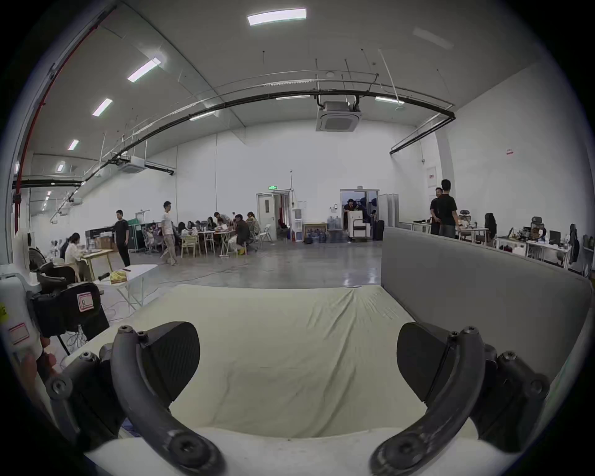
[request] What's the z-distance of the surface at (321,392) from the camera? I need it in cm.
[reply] Depth: 48.1 centimeters.
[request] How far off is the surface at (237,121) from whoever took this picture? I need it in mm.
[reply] About 5817 millimeters.
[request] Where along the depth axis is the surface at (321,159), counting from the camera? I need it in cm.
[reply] Its depth is about 658.4 centimeters.
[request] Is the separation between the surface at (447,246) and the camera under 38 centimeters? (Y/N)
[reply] N
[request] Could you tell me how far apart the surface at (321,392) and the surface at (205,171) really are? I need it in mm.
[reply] About 8550 millimeters.
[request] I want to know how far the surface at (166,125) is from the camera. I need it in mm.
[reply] Approximately 2998 millimeters.
